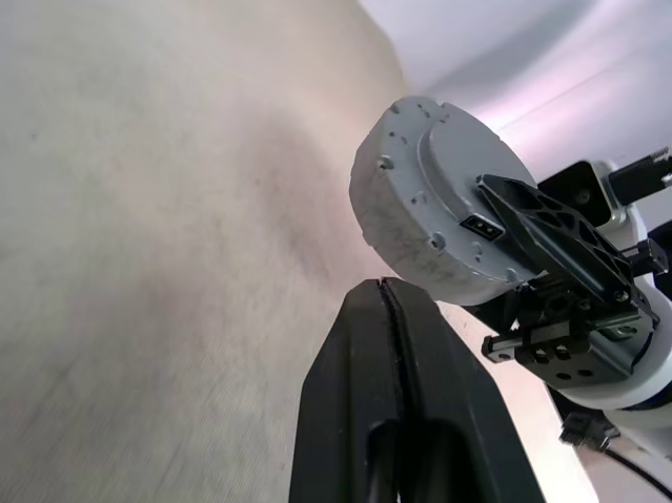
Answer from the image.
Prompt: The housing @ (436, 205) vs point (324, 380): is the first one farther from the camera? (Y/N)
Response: Y

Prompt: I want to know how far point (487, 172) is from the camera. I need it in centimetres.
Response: about 15.1 centimetres

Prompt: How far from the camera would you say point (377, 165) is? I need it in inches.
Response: about 5.3 inches

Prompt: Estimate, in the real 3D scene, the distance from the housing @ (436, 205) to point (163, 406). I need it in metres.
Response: about 0.102 metres

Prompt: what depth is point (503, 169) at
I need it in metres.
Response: about 0.160 metres

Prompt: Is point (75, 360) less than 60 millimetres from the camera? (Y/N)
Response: N

